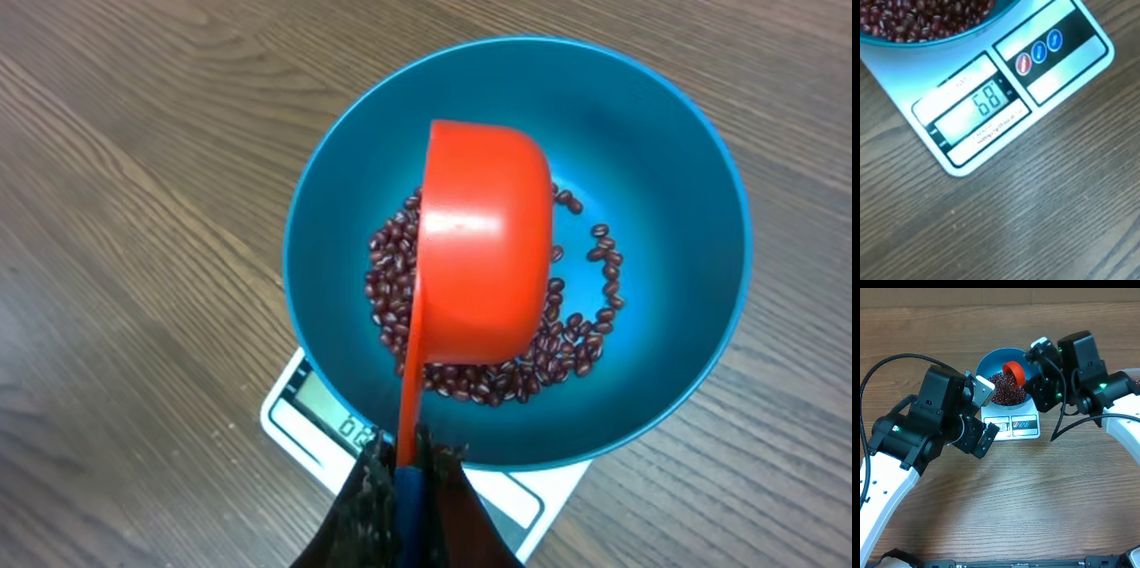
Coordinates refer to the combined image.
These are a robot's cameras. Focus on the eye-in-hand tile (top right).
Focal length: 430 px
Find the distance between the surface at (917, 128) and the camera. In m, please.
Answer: 0.296m
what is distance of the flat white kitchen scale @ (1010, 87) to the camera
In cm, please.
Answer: 30.4cm
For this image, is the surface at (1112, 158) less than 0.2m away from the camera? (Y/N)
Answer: N
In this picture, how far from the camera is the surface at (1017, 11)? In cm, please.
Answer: 30.5cm
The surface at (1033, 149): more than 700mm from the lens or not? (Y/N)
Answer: N
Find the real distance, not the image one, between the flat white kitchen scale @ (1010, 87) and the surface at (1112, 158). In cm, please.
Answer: 9.3cm
